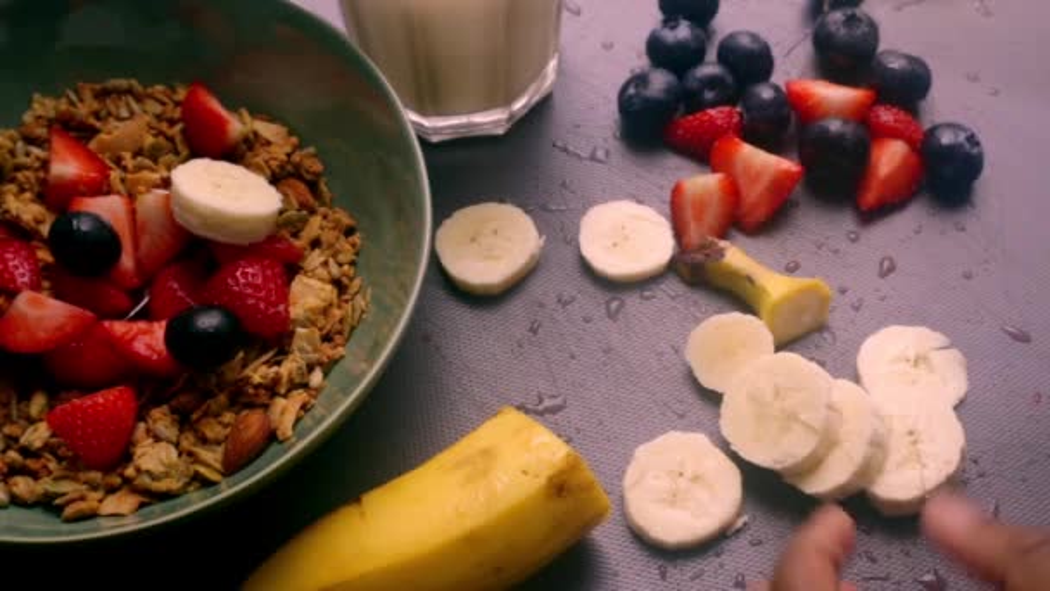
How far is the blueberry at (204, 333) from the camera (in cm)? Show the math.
Opposite edges: (164, 337), (243, 337)
Actual size ~ 2.1 cm
Size in the image = 243 - 164 = 79 px
Focal length ~ 1630 px
Depth = focal length * actual size / size in the image = 1630 * 2.1 / 79 = 43.3 cm
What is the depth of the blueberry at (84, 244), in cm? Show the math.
Opposite edges: (48, 243), (121, 243)
Actual size ~ 2.0 cm
Size in the image = 121 - 48 = 73 px
Depth = focal length * actual size / size in the image = 1630 * 2.0 / 73 = 44.7 cm
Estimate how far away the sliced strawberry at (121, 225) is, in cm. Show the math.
Opposite edges: (81, 196), (136, 287)
Actual size ~ 3.0 cm
Size in the image = sqrt((136 - 81)**2 + (287 - 196)**2) = 106 px
Depth = focal length * actual size / size in the image = 1630 * 3.0 / 106 = 46.1 cm
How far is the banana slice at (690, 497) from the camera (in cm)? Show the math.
Opposite edges: (621, 490), (743, 490)
Actual size ~ 3.5 cm
Size in the image = 743 - 621 = 122 px
Depth = focal length * actual size / size in the image = 1630 * 3.5 / 122 = 46.8 cm
